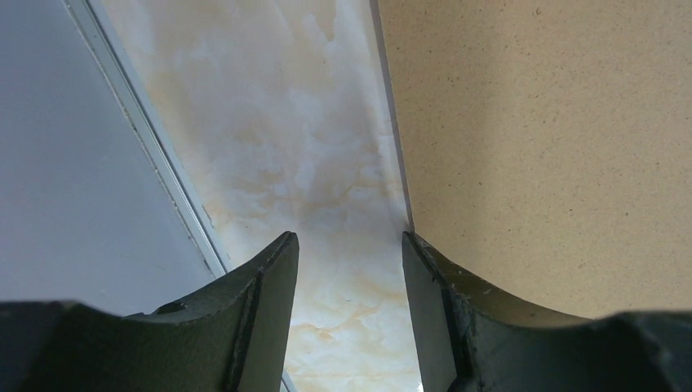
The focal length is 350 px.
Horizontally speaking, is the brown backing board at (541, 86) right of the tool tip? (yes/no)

yes

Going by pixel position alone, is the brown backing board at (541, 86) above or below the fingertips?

above

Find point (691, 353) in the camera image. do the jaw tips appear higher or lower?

higher

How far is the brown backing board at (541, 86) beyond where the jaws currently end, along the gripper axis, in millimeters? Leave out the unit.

18

